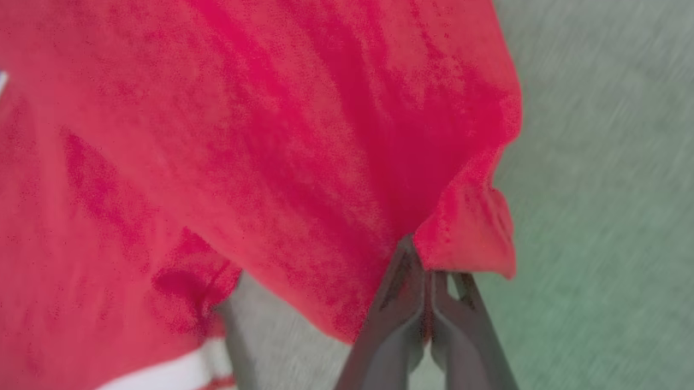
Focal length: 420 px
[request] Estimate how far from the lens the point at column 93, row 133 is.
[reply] ~143 mm.
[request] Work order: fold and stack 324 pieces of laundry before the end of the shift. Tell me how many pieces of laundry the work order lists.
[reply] 324 pieces
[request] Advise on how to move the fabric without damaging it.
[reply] Pinch it firmly and lift it slowly
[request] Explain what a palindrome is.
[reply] A palindrome is a word or phrase that reads the same forwards and backwards.
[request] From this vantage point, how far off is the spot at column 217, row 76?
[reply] ~133 mm.
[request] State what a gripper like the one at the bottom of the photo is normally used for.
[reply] Grasping and holding objects
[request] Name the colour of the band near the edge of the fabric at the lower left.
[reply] White
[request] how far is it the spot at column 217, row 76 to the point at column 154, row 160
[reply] ~31 mm.
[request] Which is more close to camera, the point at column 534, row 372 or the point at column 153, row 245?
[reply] The point at column 534, row 372.
